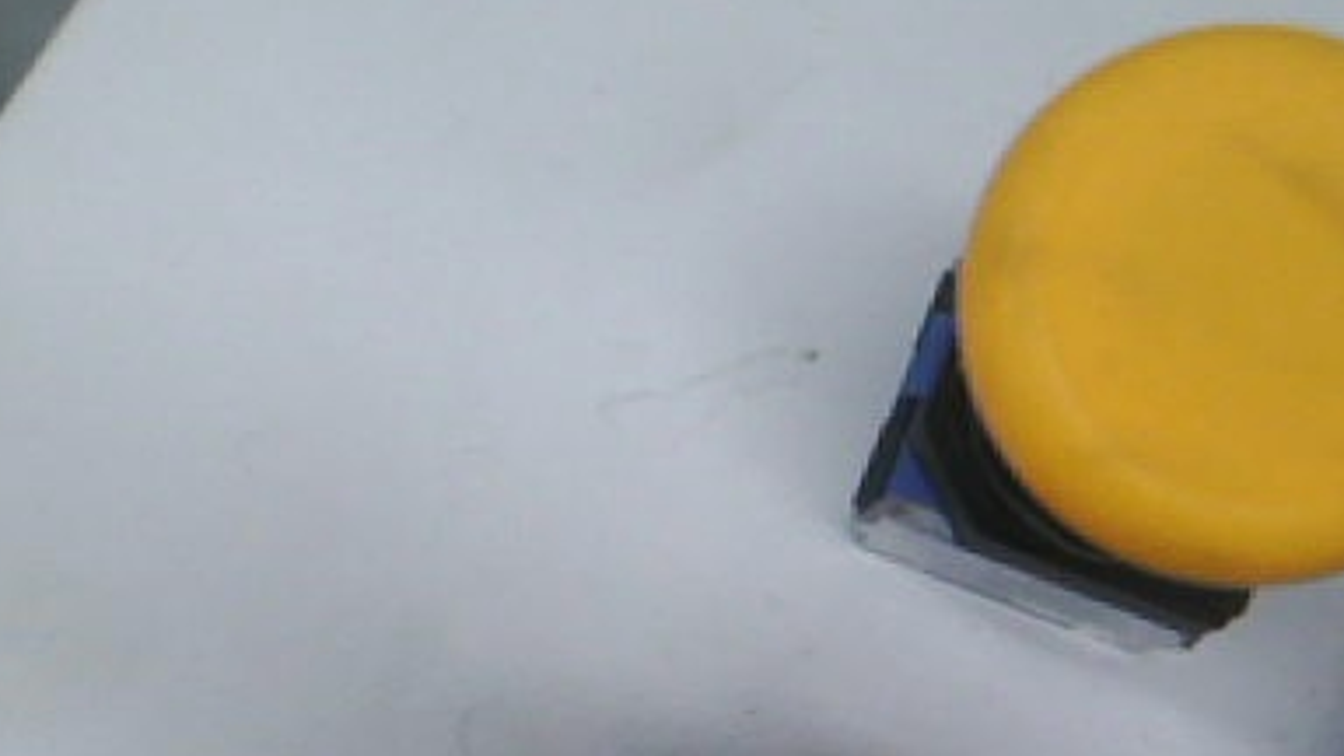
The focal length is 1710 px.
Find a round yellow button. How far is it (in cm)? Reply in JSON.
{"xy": [1254, 271], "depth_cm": 11.4}
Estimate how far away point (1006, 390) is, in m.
0.114
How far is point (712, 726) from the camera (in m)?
0.185
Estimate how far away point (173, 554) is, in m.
0.186
